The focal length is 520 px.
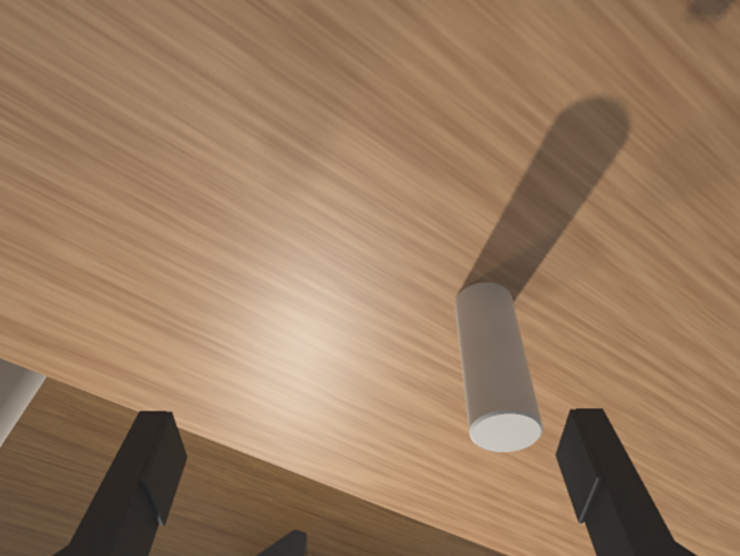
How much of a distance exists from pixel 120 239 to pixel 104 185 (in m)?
0.023

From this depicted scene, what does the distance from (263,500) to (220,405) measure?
1656 millimetres

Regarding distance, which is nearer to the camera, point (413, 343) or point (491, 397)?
point (491, 397)

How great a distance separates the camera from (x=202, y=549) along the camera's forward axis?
2026 millimetres

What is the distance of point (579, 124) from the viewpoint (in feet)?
0.522

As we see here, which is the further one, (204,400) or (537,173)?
(204,400)

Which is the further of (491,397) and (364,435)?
(364,435)

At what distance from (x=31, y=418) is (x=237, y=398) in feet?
5.145

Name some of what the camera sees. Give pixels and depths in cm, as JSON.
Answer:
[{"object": "cylinder", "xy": [495, 371], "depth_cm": 16.8}]

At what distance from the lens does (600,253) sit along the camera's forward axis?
19.0 cm

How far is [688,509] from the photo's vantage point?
1.009ft

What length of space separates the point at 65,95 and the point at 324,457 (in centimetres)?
21.4

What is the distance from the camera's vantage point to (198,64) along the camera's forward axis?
153 mm

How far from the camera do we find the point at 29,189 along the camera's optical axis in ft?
0.603

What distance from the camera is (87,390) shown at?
0.259 meters

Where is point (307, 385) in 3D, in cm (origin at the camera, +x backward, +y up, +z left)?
(-24.8, -5.1, 3.0)

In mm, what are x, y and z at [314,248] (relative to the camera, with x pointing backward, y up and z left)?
(-195, 11, 21)

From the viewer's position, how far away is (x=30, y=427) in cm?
152.2
